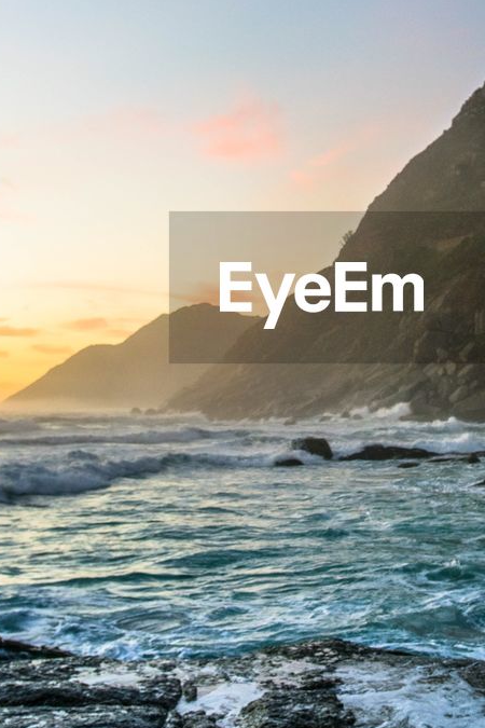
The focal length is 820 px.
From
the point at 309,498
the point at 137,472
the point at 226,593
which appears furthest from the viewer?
the point at 137,472

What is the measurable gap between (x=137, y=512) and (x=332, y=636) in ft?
46.7

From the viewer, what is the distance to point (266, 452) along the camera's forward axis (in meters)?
45.3

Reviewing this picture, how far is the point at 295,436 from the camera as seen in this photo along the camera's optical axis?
62.2 meters

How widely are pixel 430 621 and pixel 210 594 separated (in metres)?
3.50

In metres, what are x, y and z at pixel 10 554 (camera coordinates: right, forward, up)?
(-4.50, 16.91, -3.68)

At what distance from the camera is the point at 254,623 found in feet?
34.9

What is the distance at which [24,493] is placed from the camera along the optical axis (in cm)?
2859

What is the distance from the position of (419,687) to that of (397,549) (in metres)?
8.19

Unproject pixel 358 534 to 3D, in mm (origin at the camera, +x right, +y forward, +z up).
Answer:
(2483, 17697, -3586)

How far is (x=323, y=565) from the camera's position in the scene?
14438 millimetres

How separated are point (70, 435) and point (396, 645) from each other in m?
50.8

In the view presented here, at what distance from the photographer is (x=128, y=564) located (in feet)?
50.0

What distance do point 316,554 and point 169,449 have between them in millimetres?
35178

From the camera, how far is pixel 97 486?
104 ft

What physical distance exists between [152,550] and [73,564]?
1.75 metres

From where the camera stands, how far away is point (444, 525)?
18512 millimetres

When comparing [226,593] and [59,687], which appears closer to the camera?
[59,687]

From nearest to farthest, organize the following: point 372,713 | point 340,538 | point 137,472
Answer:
1. point 372,713
2. point 340,538
3. point 137,472

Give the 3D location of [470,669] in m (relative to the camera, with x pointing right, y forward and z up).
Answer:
(2.14, 7.82, -2.83)

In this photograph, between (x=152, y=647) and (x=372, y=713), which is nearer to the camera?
(x=372, y=713)

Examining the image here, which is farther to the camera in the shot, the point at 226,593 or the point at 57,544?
the point at 57,544

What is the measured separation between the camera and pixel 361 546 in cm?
1610
